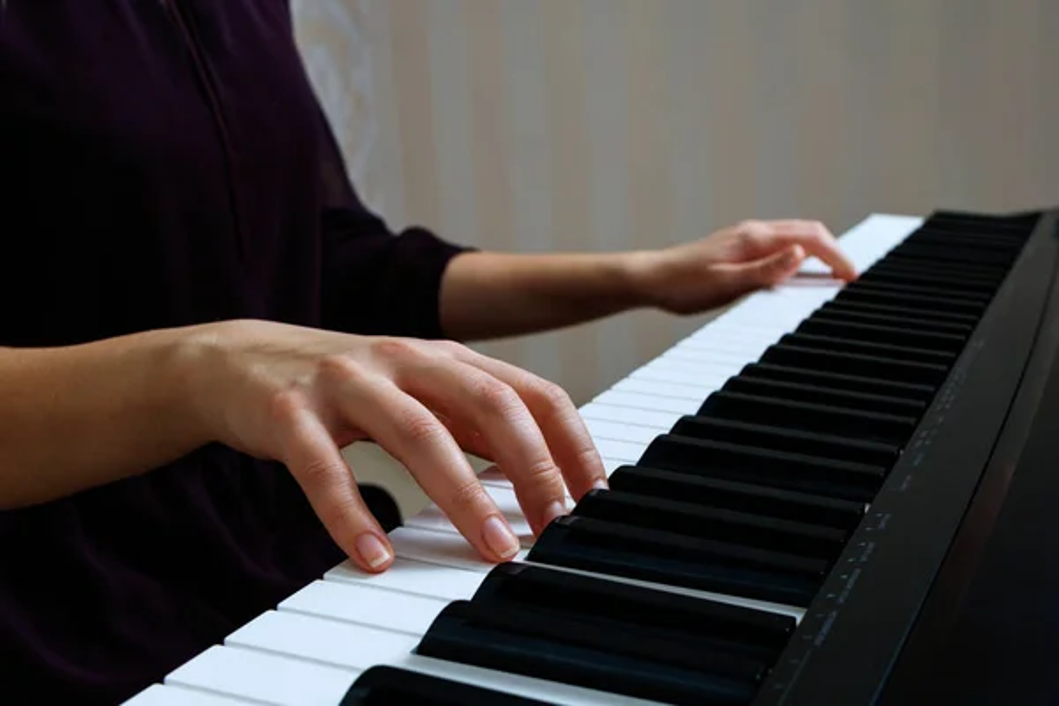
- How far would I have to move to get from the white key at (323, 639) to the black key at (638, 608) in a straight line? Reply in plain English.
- Looks like 84 mm.
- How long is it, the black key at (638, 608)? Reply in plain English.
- 83 mm.
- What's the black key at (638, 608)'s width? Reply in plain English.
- I'd estimate 11 mm.
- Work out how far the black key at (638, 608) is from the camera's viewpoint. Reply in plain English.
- Maybe 530 mm.
